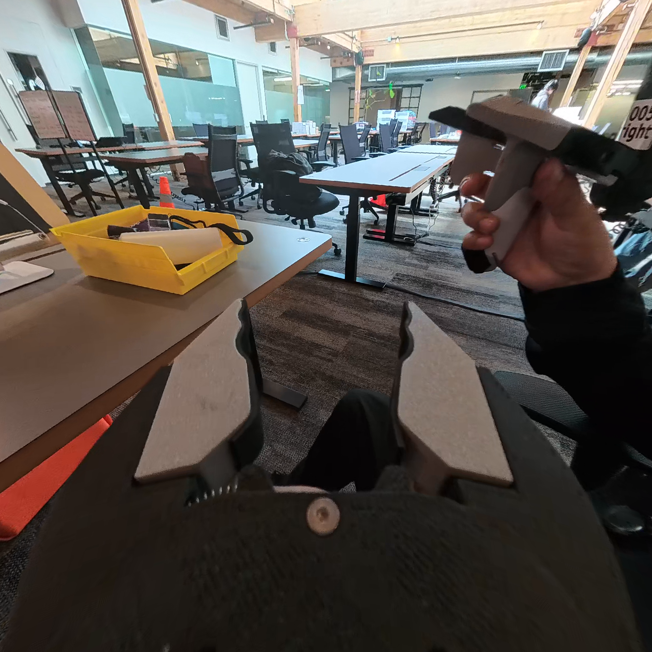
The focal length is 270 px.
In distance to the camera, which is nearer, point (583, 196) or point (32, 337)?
point (583, 196)

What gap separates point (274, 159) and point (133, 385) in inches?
86.94

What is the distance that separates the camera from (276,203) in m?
2.30

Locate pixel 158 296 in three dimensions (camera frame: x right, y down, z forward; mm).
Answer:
(-324, -57, 529)

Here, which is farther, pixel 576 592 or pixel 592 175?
pixel 592 175

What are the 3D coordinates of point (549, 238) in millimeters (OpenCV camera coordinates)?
(186, -73, 228)

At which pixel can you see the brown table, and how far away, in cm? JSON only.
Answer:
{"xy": [106, 335], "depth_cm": 43.0}

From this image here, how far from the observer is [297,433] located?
1128mm

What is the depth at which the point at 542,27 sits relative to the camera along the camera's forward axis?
490.4cm

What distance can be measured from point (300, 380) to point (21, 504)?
100.0 cm

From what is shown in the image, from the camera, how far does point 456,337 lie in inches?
64.67

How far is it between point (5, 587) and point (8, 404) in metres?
0.91

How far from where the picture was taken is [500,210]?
0.786 ft

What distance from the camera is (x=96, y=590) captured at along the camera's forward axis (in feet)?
0.14

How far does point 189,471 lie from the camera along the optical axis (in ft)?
0.20

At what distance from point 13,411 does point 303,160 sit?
2375 mm

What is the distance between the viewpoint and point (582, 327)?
26.5 cm

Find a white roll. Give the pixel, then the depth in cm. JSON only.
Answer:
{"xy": [173, 243], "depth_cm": 56.4}

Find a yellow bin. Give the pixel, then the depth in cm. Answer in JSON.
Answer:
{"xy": [141, 260], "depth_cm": 49.7}

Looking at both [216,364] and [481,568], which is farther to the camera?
[216,364]
